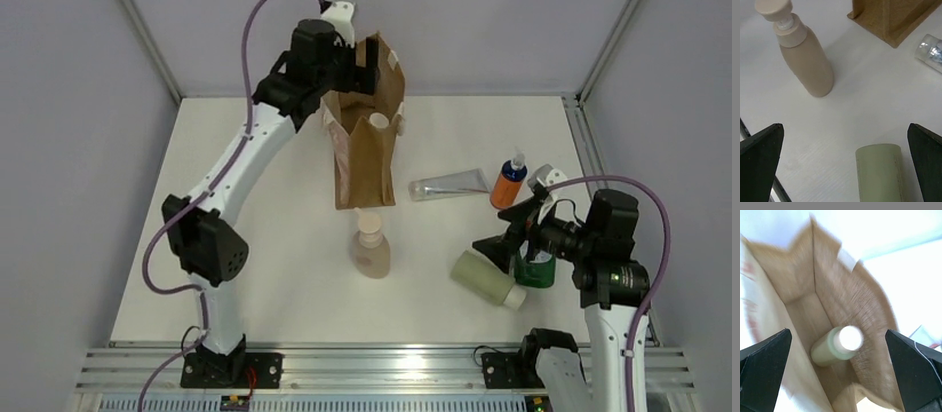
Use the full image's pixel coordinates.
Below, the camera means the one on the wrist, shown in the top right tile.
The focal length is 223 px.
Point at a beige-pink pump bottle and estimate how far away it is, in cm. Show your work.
Position in the image: (802, 55)
Edge pixels: (780, 49), (812, 31)
Size in the image = √((812 − 780)² + (49 − 31)²) = 37 px
True size ≈ 5.6 cm
Distance from the camera = focal length × true size ÷ size in the image = 223 × 5.6 ÷ 37 = 33.8 cm
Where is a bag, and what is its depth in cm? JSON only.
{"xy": [902, 1], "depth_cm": 39.6}
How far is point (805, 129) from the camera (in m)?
0.42
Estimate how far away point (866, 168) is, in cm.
31.4
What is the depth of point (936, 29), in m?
0.46
